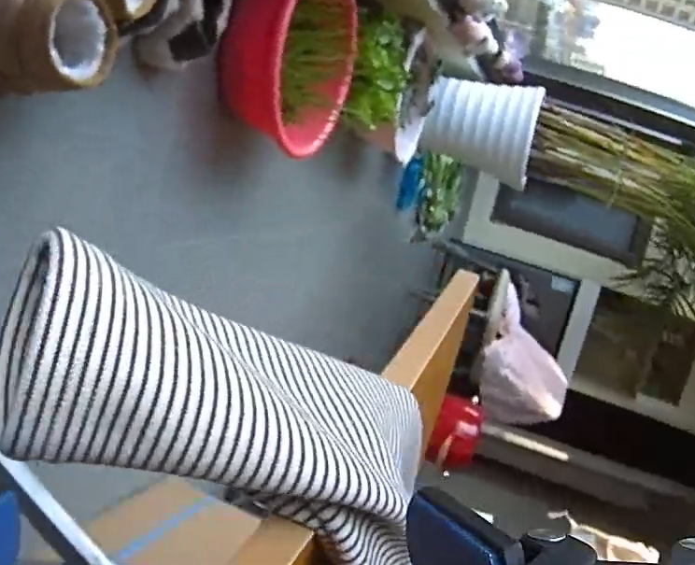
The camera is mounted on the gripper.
How much distance separates the camera from the spot at (49, 98) in cm?
68 cm
How much distance separates the camera from the spot at (356, 123) in cm?
159 cm
How much distance separates the camera from the spot at (540, 267) in cm?
400 cm
How much distance separates the camera from the spot at (368, 117) in cm?
147 cm
How much distance separates the camera from the spot at (605, 119) in cm?
226 cm
